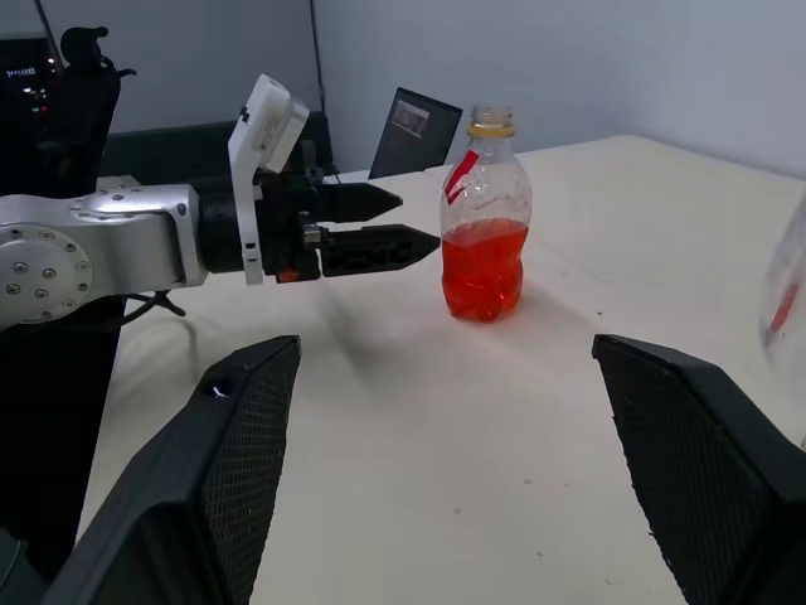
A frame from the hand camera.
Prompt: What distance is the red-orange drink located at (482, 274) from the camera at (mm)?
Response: About 348mm.

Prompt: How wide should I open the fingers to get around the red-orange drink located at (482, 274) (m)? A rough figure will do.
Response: About 0.06m.

